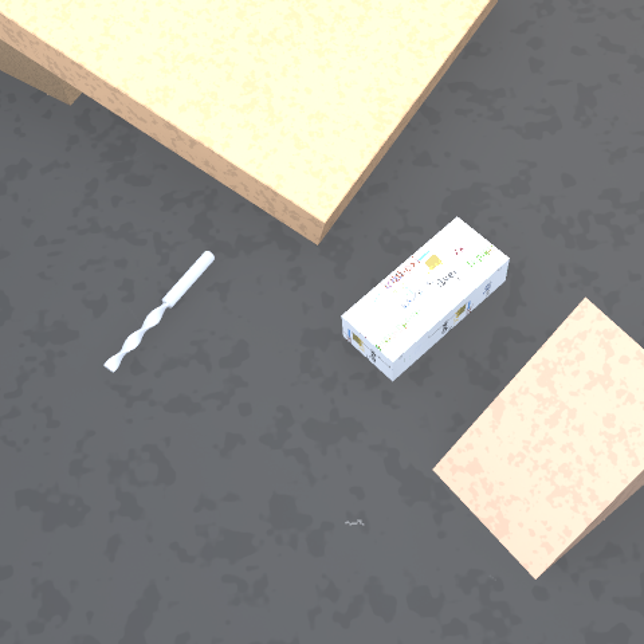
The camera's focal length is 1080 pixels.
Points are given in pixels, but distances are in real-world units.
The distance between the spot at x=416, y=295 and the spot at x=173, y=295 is 9.2 centimeters.
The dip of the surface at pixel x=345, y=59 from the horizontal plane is 13°.
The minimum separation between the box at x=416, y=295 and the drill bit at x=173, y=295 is 6.0 centimeters.
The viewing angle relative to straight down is 28°.
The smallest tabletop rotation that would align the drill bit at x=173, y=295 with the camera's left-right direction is 54°.
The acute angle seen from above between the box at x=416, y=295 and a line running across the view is 43°.
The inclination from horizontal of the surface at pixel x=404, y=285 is 0°.
